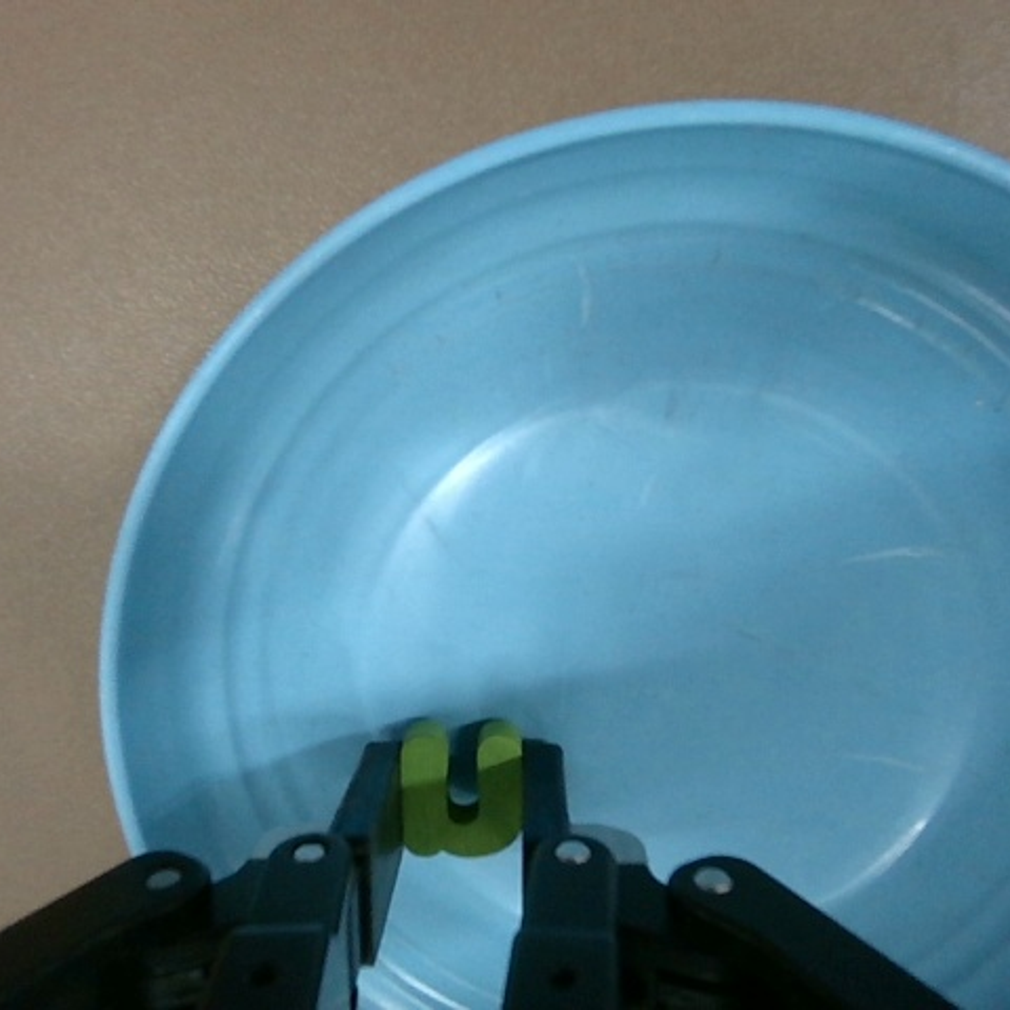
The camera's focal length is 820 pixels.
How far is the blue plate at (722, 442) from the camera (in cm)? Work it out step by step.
Actual span ≈ 13.1 cm
Opposite edges: (636, 831), (766, 104)
Apparent span = sqrt((766 - 636)^2 + (831 - 104)^2) = 739 px
Depth = focal length * actual span / apparent span = 820 * 13.1 / 739 = 14.5 cm
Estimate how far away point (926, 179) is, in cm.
11.7
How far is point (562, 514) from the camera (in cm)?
15.1
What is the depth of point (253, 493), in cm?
14.5
